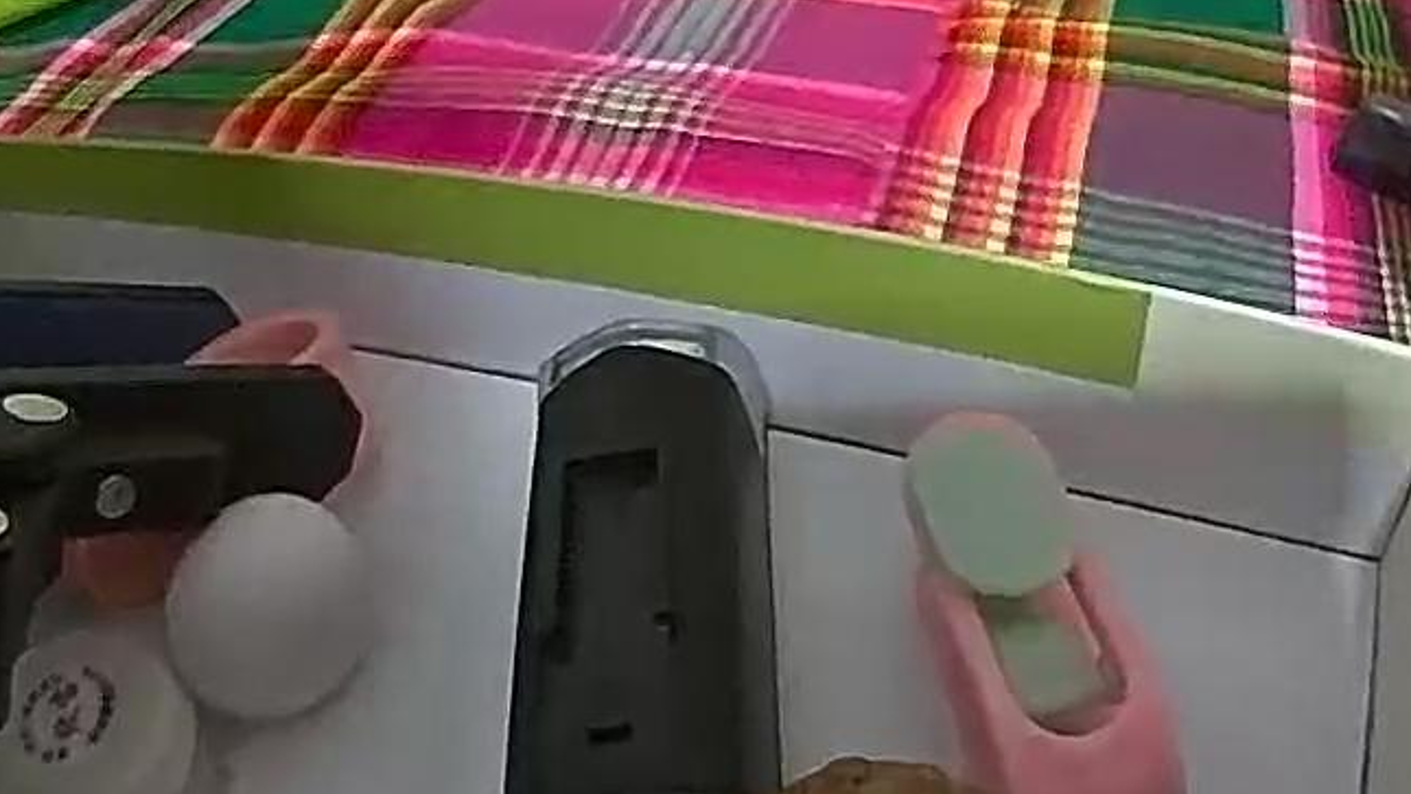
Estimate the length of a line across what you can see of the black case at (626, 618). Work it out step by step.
Real size ≈ 2.8 cm
Edge pixels: (516, 612), (776, 628)
Size in the image = √((776 − 516)² + (628 − 612)²) = 260 px
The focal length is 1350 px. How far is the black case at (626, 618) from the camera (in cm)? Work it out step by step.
Depth = focal length × real size ÷ size in the image = 1350 × 2.8 ÷ 260 = 14.5 cm
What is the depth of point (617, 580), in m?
0.14
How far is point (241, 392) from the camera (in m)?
0.14
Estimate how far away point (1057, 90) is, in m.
0.23
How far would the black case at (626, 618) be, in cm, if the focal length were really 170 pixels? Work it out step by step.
Depth = focal length × real size ÷ size in the image = 170 × 2.8 ÷ 260 = 1.8 cm
